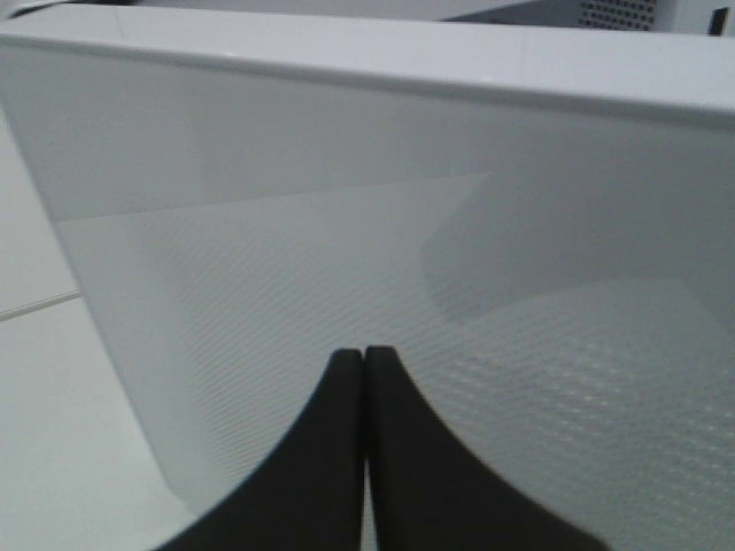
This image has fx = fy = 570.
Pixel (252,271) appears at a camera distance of 164 mm.
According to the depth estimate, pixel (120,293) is 212 mm from the camera.
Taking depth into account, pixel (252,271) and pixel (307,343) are 27 mm apart.
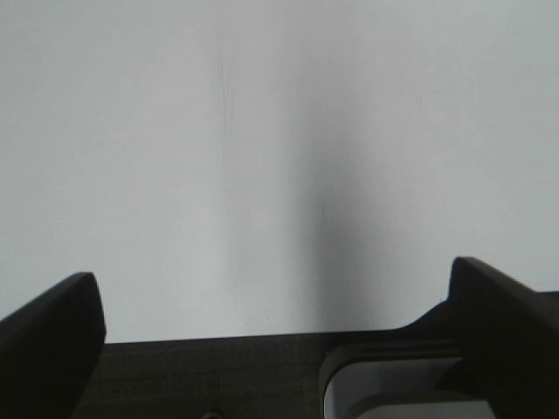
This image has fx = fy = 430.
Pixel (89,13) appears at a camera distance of 411 mm.
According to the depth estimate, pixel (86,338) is 111 mm from the camera.
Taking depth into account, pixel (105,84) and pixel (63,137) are 62 mm apart.
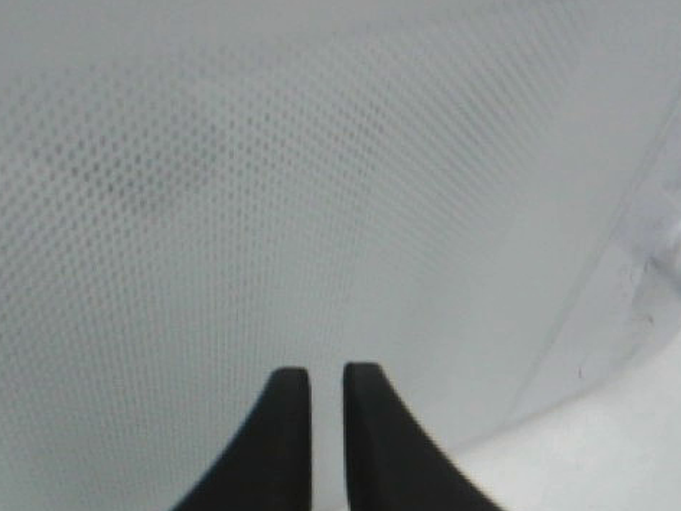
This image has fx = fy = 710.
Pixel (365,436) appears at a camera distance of 94 mm.
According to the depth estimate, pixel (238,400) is 180 mm from the camera.
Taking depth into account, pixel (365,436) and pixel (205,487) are 22 mm apart.
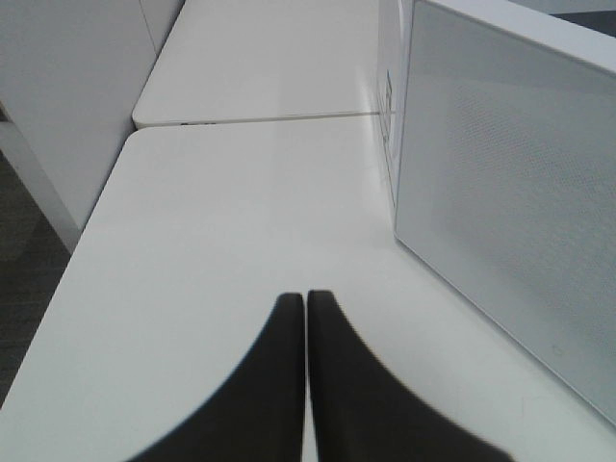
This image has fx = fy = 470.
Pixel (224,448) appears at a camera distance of 61 mm.
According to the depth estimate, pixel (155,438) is 379 mm from the camera.
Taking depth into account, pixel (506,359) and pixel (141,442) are 304 mm apart.
